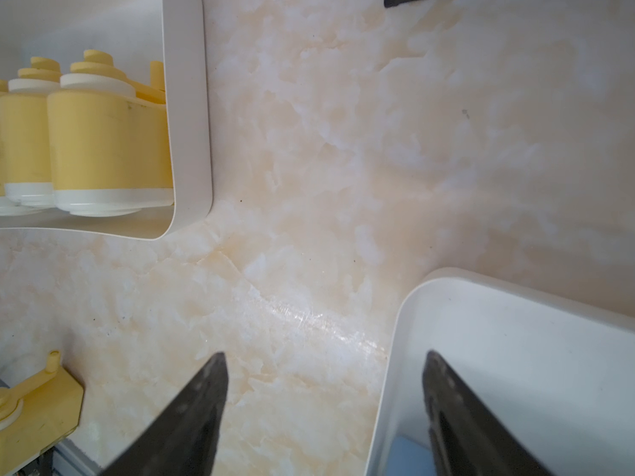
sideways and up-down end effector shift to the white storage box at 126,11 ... Left by 17 centimeters, up by 12 centimeters.
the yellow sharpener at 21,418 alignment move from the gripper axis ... Left by 28 centimeters, down by 19 centimeters.
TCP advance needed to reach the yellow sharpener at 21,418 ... 9 centimeters.
